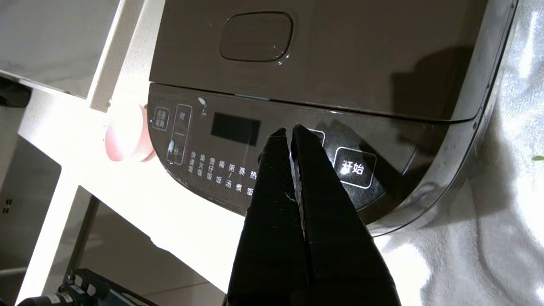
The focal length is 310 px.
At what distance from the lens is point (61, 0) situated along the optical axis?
597 mm

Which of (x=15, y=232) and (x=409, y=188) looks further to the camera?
(x=15, y=232)

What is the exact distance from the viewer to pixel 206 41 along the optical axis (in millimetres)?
234

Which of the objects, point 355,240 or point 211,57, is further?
point 211,57

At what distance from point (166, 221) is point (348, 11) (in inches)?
17.87

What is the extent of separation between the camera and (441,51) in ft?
0.476

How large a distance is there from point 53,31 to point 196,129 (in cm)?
56.6

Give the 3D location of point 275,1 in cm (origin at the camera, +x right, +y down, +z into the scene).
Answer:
(0.2, -9.8, 20.0)

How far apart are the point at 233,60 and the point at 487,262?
27.1 centimetres

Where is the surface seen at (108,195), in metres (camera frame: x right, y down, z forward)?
(-0.338, 0.087, 0.637)

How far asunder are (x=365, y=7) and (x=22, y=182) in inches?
49.13

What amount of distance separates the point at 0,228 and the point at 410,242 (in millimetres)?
1276

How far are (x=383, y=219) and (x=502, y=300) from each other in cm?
18.8

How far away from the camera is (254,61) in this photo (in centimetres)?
20.4

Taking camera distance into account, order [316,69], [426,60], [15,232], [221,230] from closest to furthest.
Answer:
[426,60]
[316,69]
[221,230]
[15,232]

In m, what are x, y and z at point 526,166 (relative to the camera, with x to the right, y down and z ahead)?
(0.216, 0.011, 0.265)

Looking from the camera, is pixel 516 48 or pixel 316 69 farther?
pixel 516 48

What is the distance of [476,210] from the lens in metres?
0.277

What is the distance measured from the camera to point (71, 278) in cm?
58.9

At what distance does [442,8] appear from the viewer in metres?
0.147

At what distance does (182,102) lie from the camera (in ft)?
0.797

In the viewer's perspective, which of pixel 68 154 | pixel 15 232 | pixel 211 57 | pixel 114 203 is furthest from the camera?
pixel 15 232

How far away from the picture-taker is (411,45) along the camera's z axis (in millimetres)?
152
